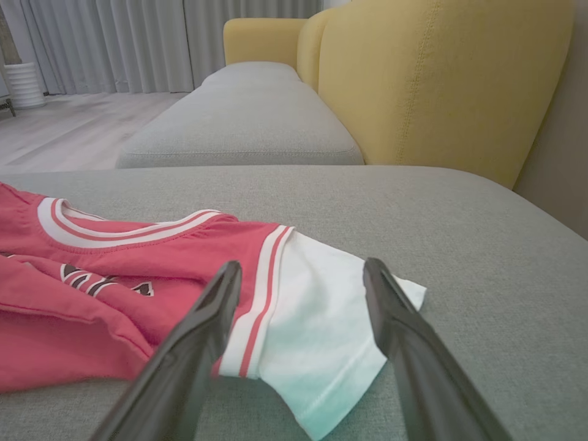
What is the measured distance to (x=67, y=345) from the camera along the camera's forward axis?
0.17 metres

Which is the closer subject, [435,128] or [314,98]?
[435,128]

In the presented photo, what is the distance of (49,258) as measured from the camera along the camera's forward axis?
223 millimetres

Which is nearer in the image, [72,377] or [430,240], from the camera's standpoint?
[72,377]

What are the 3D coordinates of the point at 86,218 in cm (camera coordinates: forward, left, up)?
(26.1, 17.9, 0.2)

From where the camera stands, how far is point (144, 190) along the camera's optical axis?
35.7 cm

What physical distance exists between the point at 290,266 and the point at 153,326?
0.10 metres

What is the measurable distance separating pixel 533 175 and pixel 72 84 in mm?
4380

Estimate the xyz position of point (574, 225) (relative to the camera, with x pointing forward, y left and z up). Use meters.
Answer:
(0.546, -0.528, -0.009)

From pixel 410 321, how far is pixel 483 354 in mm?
156

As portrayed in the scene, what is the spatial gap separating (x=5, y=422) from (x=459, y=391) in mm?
217

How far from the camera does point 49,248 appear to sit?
227 mm

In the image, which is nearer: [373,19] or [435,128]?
[435,128]

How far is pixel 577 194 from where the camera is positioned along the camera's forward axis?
540 millimetres

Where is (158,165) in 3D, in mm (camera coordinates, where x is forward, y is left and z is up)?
(650, 286, 115)

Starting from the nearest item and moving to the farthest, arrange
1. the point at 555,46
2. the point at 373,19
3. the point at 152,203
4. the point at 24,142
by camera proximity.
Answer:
the point at 152,203 < the point at 555,46 < the point at 373,19 < the point at 24,142

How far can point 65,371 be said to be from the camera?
15.9cm

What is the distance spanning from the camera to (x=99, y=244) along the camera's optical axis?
23.2 cm

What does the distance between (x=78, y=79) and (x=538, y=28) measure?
168.01 inches

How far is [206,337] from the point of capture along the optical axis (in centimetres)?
7.7

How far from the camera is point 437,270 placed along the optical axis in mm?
250

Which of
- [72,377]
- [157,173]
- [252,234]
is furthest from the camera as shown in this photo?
[157,173]

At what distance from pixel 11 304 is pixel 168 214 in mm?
148
